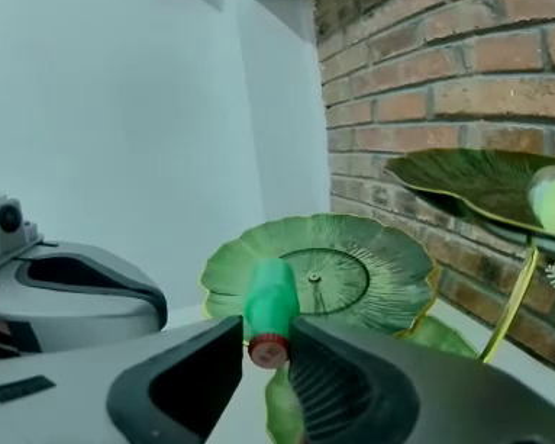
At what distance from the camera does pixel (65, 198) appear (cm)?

That's 46.2 centimetres.

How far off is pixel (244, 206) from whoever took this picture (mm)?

About 608 millimetres from the camera.

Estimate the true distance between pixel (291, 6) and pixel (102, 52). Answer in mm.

approx 524 millimetres

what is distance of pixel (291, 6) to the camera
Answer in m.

It's roughly 0.421 metres from the lens.

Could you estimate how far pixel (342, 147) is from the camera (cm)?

50.6 centimetres or so.

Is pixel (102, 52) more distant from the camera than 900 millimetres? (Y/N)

N

